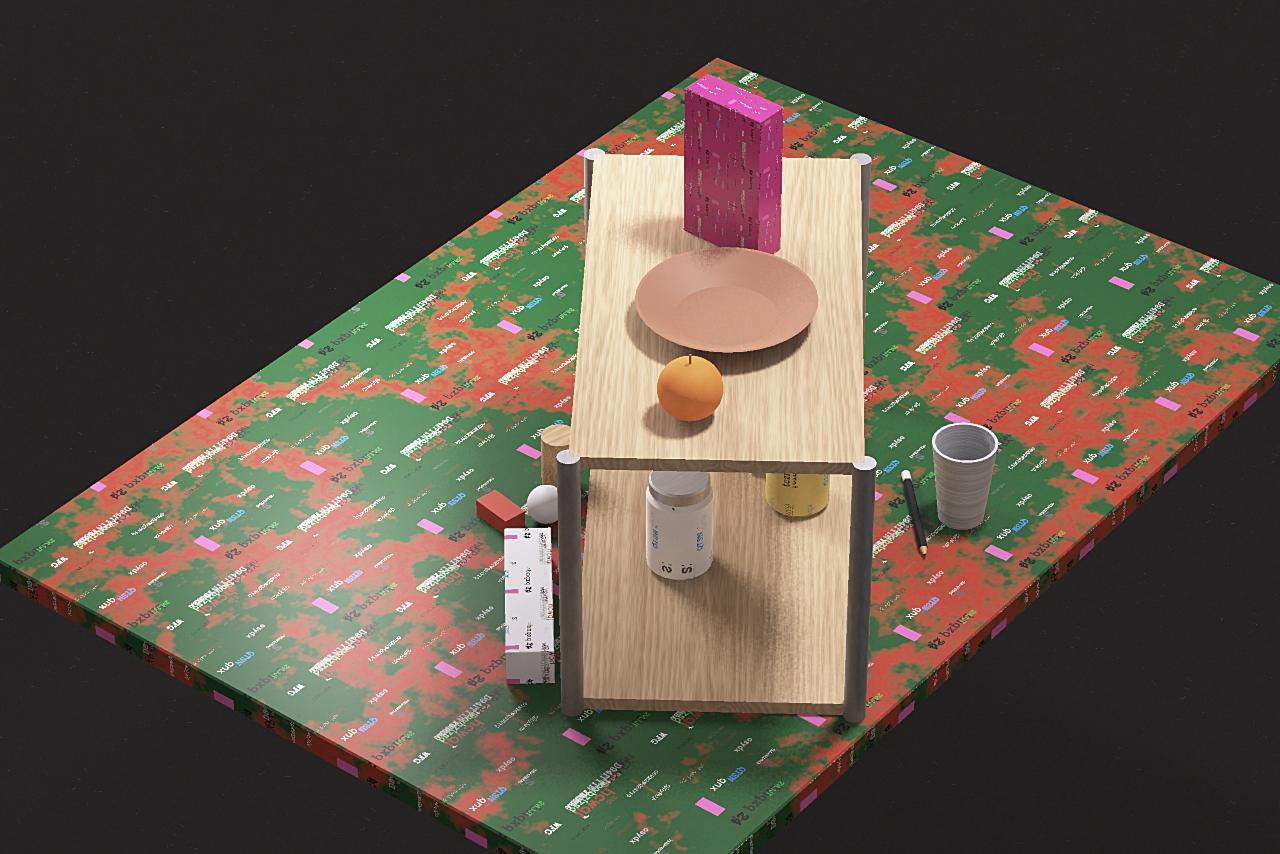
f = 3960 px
Has the pencil seen at (914, 512) got more than 3 metres of space between it and the camera? Yes or no?

yes

camera to the jar seen at (679, 524) distance pls

About 3.90 metres.

How far off is the jar seen at (679, 524) from the ball seen at (543, 504)?

About 0.18 metres.

